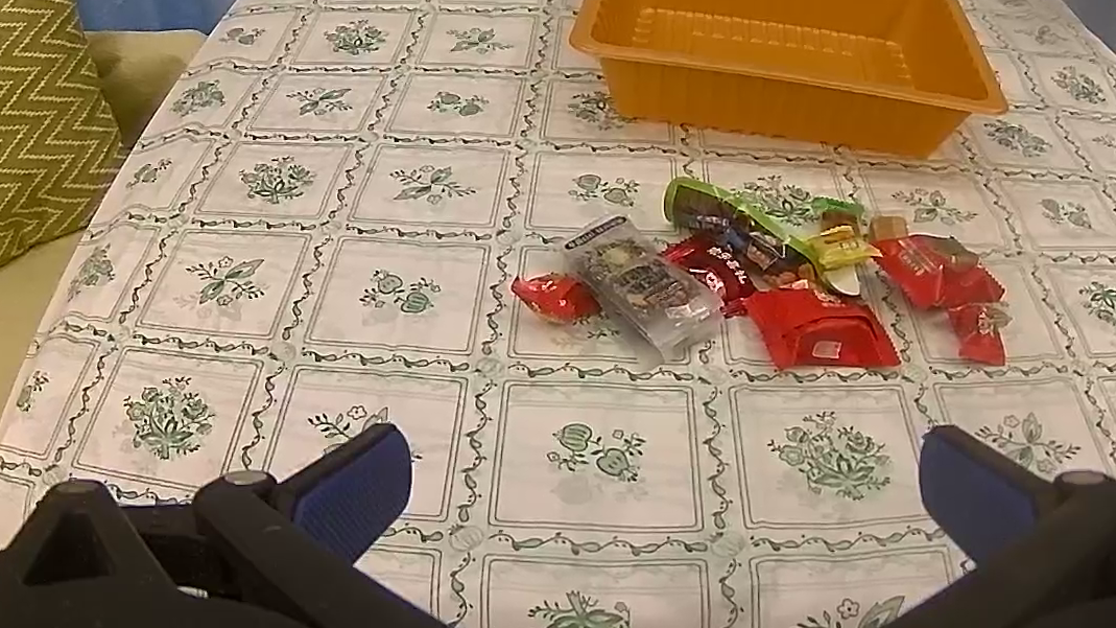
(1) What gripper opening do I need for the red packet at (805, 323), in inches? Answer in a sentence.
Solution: The physical width of the red packet at (805, 323) comes out to 1.3 in.
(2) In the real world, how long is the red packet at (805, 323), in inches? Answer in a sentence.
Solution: From one end to the other, the red packet at (805, 323) is roughly 2.4 in.
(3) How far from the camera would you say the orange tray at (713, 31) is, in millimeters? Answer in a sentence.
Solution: Along the camera's viewing axis, the orange tray at (713, 31) is 600 mm out.
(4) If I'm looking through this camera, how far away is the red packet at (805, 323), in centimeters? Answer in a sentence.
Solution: Measured from the camera, the red packet at (805, 323) is 35.4 cm away.
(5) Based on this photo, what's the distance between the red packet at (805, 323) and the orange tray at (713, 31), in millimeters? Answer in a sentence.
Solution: The 3D distance between the red packet at (805, 323) and the orange tray at (713, 31) comes to 320 mm.
